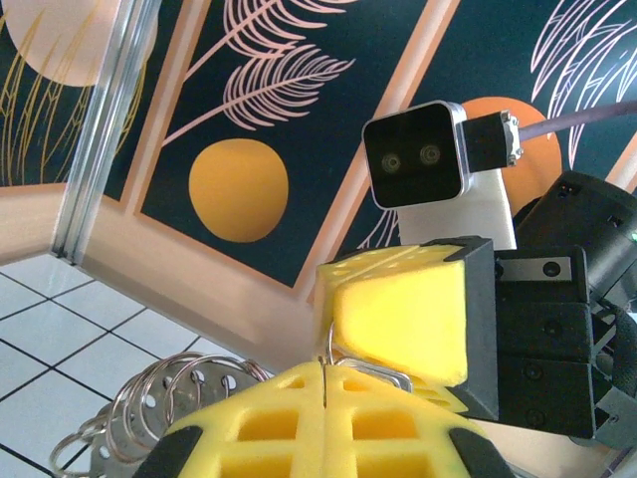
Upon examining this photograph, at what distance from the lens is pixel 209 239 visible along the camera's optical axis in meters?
0.697

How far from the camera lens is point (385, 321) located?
0.100 m

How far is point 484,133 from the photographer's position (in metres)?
0.165

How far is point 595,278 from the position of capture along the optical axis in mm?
199

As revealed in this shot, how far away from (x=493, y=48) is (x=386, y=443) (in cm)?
63.7

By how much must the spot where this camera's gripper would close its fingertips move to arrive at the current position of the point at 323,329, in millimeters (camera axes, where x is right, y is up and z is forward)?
(1, 11, 11)

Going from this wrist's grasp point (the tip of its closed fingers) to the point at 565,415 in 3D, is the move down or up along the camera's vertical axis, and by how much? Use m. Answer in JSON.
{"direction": "down", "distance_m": 0.024}

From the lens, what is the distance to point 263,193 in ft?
2.179

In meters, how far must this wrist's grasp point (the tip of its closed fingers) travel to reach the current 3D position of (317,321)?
0.022

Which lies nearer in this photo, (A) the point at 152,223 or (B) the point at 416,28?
(B) the point at 416,28

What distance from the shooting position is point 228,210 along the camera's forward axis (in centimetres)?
68.1

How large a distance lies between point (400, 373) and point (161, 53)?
2.280 feet

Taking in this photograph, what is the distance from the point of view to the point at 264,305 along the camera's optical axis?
2.310ft

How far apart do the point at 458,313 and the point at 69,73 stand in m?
0.672

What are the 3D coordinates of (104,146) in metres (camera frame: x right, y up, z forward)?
(-0.364, 0.162, 0.670)

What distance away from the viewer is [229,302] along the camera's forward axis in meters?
0.714

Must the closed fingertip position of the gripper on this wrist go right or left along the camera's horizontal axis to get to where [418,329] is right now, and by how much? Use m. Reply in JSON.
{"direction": "right", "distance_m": 0.025}

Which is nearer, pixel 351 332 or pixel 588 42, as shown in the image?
pixel 351 332

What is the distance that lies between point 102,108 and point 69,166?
0.114 metres

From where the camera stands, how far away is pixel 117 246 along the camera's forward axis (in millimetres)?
728

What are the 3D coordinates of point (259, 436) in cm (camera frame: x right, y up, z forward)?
(-1.0, -3.6, 7.2)

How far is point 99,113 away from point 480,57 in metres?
0.607

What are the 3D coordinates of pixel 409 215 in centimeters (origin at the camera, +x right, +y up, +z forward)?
(4.6, 1.3, 19.5)

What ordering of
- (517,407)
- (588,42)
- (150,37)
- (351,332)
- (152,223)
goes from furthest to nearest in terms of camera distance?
(152,223) → (150,37) → (588,42) → (517,407) → (351,332)

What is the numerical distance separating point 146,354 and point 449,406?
0.518 m

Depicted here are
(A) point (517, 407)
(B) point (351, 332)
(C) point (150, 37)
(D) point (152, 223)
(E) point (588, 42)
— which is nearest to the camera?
(B) point (351, 332)
